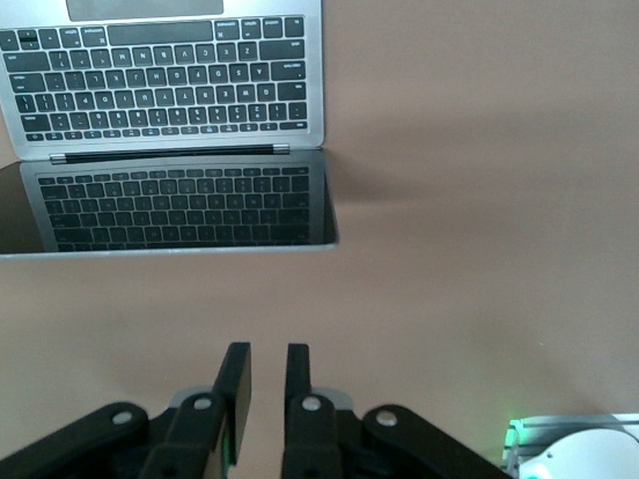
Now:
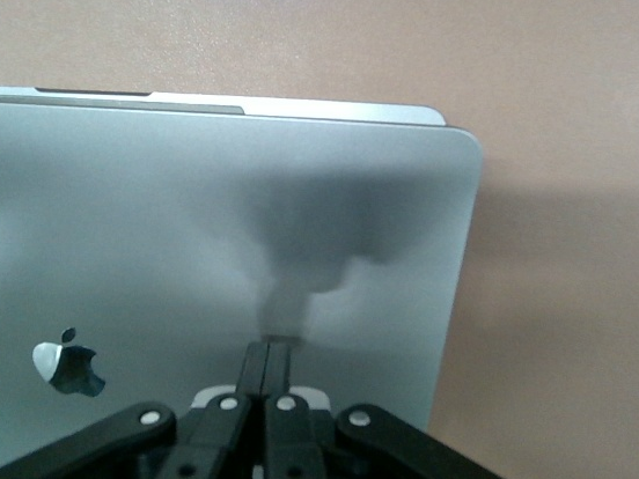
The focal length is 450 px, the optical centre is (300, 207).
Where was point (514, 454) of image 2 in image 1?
[375, 89]
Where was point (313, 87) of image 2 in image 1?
out of view
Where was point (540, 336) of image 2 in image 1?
[380, 19]
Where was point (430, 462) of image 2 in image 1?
on the gripper
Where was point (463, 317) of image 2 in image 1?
[341, 14]
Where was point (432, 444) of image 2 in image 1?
on the gripper
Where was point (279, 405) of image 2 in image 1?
on the gripper
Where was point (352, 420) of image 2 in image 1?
on the gripper
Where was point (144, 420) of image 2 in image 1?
on the gripper
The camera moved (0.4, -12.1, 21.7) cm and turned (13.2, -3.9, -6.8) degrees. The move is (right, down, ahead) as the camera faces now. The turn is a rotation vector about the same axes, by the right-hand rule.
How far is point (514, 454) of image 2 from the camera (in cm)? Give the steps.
Same point in image 1: (375, 89)
Lens distortion: small
Corrected for the turn = (375, 89) rotated by (-13.2, 3.9, 6.8) degrees = (411, 205)
Shift in y = 205 − 454 = -249 px
Pixels from centre = 205 − 207 = -2 px
Depth = (focal length × move down − pixels from centre × move ahead) / shift = (450 × (-12.1) − (-2) × 21.7) / (-249) = (-5445 − (-43.4)) / (-249) = -5401.6 / (-249) = 21.7 cm
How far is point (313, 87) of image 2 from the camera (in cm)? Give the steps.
Same point in image 1: out of view, so can't triangulate
Depth ≈ 19.4 cm
